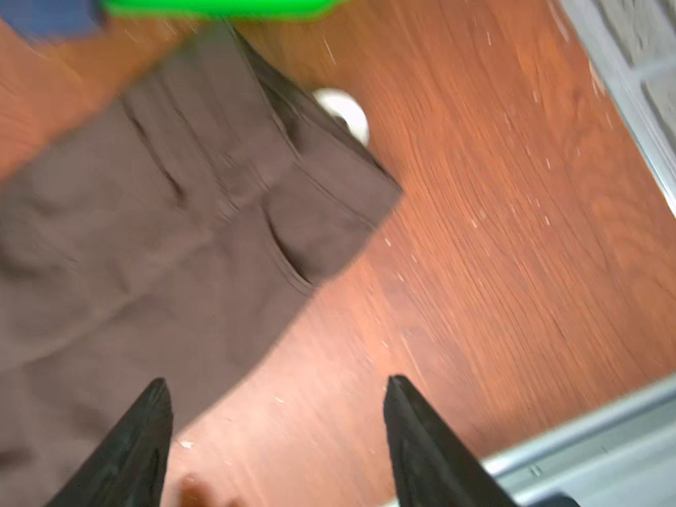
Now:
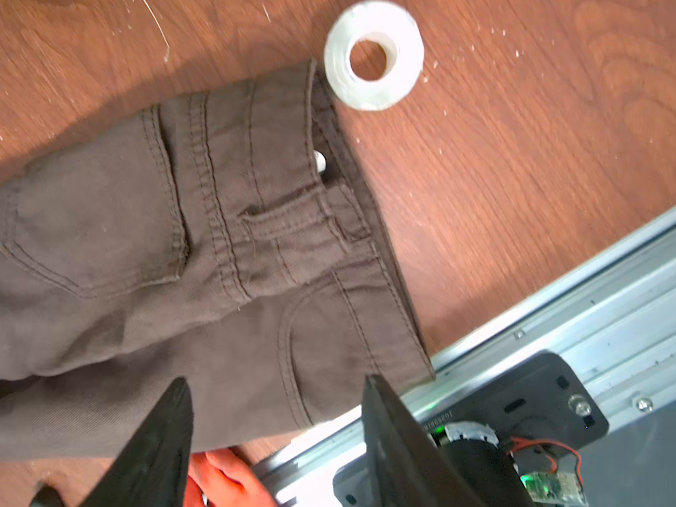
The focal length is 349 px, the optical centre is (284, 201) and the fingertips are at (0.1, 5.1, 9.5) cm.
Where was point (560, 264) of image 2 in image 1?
[576, 406]
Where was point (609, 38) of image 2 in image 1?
[618, 225]
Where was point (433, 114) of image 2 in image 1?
[478, 252]
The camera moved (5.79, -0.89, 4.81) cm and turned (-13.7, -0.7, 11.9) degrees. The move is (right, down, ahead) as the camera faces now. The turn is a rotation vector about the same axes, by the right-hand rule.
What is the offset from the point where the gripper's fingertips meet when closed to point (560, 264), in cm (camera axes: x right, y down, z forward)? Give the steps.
Same point in image 1: (576, 406)
Lens distortion: small
With the camera's turn undone = (576, 406) rotated by (13.7, 0.7, -11.9) degrees = (584, 250)
Parallax in x = 584 - 560 = 24 px
Pixels from centre = 584 - 284 = 300 px
Depth = (focal length * move right - pixels from centre * move ahead) / parallax = (349 * 5.79 - 300 * 4.81) / 24 = (2020.71 - 1443) / 24 = 577.71 / 24 = 24.1 cm
Right of the camera ~ 19.1 cm
Down from the camera ~ 4.1 cm
Offset = (right, down, depth) - fingertips = (19.1, 4.1, 24.1) - (0.1, 5.1, 9.5) = (19.0, -1.0, 14.6) cm
Between the fingers? no
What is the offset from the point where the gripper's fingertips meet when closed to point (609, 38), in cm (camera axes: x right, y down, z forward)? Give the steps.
Same point in image 1: (618, 225)
Lens distortion: small, but non-square pixels can throw off triangulation
Depth by eye ~ 20.2 cm
Right of the camera ~ 18.9 cm
Down from the camera ~ -8.8 cm
Offset = (right, down, depth) - fingertips = (18.9, -8.8, 20.2) - (0.1, 5.1, 9.5) = (18.8, -13.9, 10.7) cm
Between the fingers? no
